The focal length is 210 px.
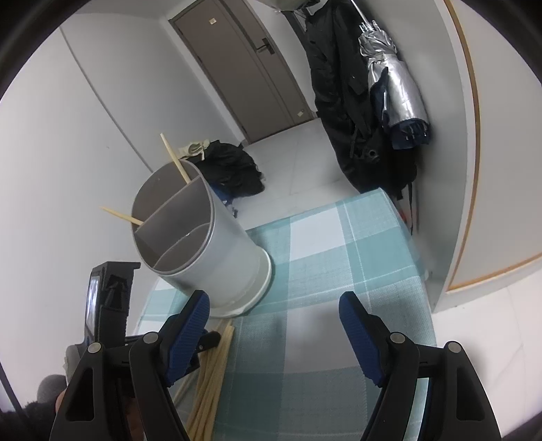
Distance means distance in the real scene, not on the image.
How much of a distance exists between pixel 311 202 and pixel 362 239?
0.86 m

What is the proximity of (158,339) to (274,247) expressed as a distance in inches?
9.75

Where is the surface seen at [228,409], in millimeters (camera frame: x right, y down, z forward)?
(-45, 189, 150)

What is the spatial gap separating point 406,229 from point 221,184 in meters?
1.21

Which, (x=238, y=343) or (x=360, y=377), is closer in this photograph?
(x=360, y=377)

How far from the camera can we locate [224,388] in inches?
6.77

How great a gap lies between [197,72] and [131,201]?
1.82 metres

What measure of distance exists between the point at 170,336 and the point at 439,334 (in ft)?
2.08

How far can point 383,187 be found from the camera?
402 millimetres

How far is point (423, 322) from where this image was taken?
0.439 ft

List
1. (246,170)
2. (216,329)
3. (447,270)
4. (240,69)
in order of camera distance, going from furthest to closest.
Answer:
(240,69) → (246,170) → (447,270) → (216,329)

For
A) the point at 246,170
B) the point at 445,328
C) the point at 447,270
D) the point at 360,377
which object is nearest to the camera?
the point at 360,377

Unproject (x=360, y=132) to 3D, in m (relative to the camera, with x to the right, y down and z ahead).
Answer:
(0.164, -0.165, 0.350)

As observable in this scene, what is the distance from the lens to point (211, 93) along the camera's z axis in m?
2.13

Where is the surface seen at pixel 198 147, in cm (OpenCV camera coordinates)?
(-47.4, -48.3, 129.6)

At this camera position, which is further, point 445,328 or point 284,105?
point 284,105

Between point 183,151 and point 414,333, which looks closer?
point 414,333

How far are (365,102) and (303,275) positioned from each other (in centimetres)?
30.6

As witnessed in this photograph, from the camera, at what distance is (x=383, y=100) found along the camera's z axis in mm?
252

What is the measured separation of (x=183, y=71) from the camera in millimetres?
1756

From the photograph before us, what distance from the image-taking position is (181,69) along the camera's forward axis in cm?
172.2

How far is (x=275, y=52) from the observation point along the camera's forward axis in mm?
1759

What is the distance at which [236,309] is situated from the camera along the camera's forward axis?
23.0cm
